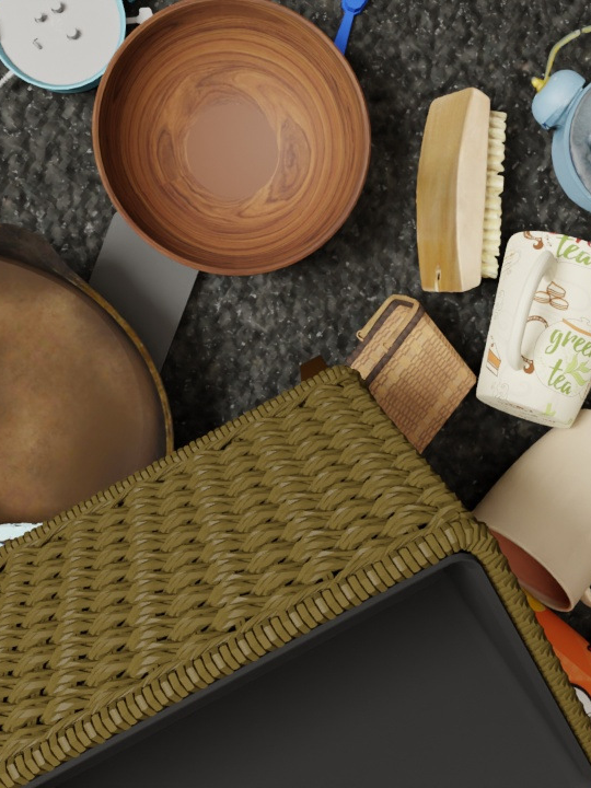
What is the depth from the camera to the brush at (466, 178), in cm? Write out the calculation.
Opposite edges: (463, 88), (454, 293)
True size across the line of sight ~ 12.3 cm
Size in the image = sqrt((463 - 454)**2 + (293 - 88)**2) = 205 px
Focal length ~ 1000 px
Distance = focal length * true size / size in the image = 1000 * 12.3 / 205 = 60.0 cm
